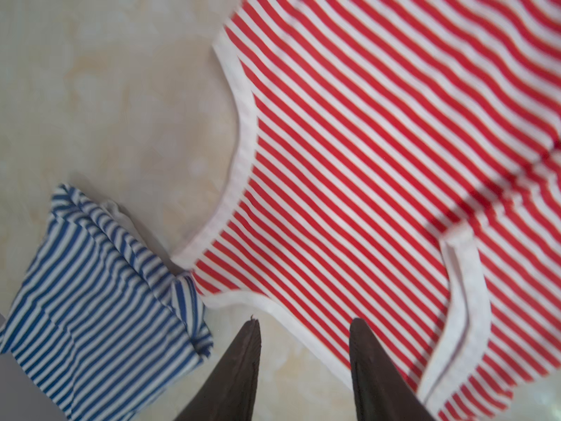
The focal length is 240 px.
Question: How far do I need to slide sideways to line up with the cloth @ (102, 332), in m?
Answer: It's 0.178m to the left.

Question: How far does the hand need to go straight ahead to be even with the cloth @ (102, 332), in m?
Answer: Approx. 0.083m.

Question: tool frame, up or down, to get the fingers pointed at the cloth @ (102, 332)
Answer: Move down.

